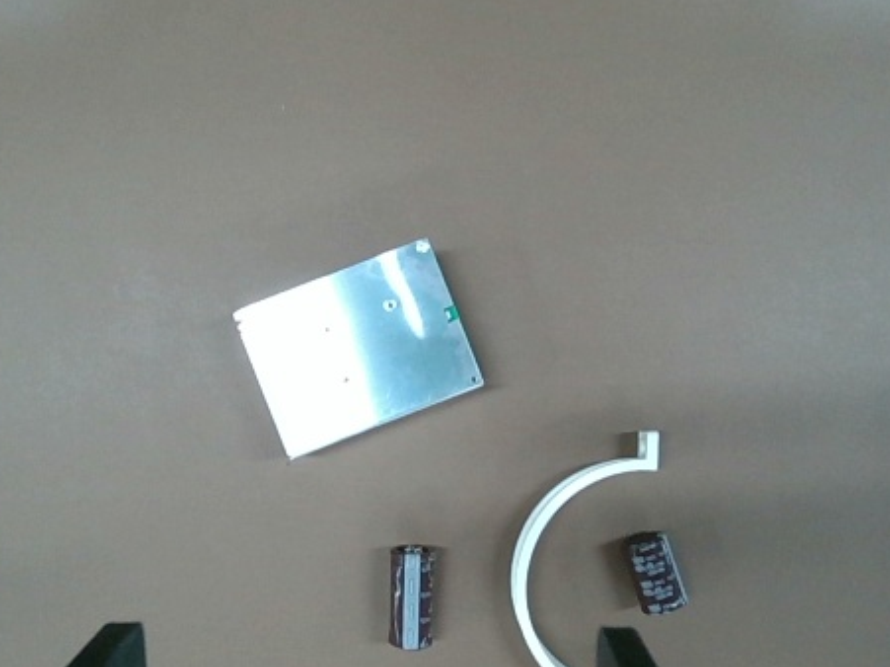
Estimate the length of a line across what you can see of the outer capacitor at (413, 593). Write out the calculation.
Actual span ≈ 6.6 cm
Edges: (413, 545), (413, 650)
Apparent span = 650 - 545 = 105 px
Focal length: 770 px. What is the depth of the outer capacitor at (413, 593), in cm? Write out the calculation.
Distance from the camera = focal length × actual span / apparent span = 770 × 6.6 / 105 = 48.4 cm
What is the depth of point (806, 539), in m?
0.511
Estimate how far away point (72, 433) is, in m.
0.514
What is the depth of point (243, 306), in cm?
51.4
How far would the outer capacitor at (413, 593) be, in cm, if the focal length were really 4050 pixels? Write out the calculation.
Distance from the camera = focal length × actual span / apparent span = 4050 × 6.6 / 105 = 254.6 cm
